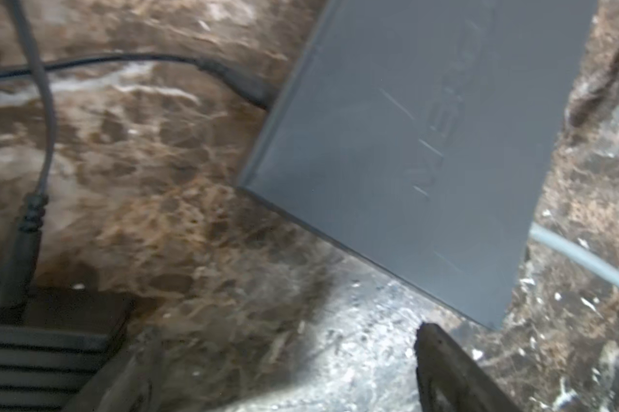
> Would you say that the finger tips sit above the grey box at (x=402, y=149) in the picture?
no
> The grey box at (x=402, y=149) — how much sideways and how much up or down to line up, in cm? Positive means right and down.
+3.8, -4.2
